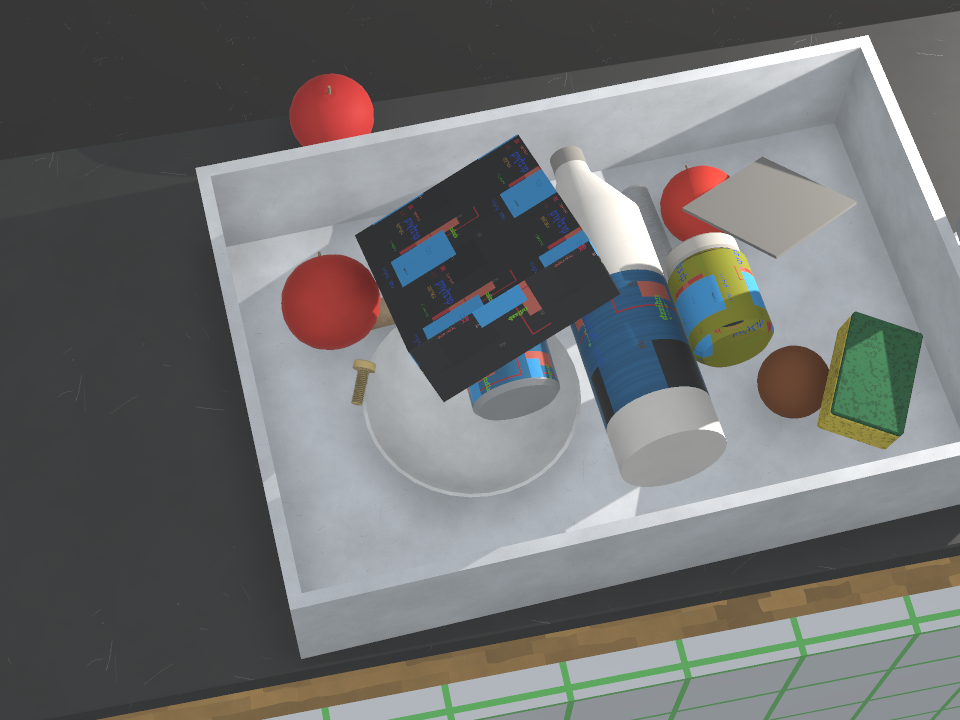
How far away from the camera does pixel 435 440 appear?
4.963 feet

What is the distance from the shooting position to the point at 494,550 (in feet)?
4.42

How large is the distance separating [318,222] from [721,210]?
14.15 inches

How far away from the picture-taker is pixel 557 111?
5.048 ft

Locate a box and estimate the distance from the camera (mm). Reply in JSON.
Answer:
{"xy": [484, 268], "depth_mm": 1357}

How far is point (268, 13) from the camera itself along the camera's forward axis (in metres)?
2.00

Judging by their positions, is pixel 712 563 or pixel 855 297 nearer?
pixel 712 563

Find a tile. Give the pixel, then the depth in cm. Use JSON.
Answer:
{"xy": [769, 207], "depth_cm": 152.4}

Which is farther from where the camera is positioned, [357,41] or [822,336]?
[357,41]

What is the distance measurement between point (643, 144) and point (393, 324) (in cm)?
28.4

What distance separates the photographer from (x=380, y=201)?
62.83 inches

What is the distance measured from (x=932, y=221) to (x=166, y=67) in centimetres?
95.3

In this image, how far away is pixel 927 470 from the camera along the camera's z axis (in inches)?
55.34

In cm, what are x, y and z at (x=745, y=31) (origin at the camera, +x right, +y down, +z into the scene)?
(33.1, -40.9, 222.3)

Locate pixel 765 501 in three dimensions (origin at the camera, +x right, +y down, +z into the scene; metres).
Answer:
(0.220, 0.109, 1.375)

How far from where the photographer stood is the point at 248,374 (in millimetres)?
1411

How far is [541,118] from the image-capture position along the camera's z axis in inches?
60.72

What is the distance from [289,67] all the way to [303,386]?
676 millimetres

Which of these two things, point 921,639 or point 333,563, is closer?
point 921,639
